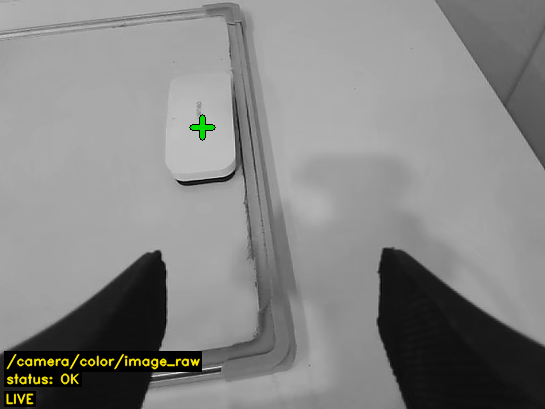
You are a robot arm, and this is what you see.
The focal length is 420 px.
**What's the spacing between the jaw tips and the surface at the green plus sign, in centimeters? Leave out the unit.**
27.4

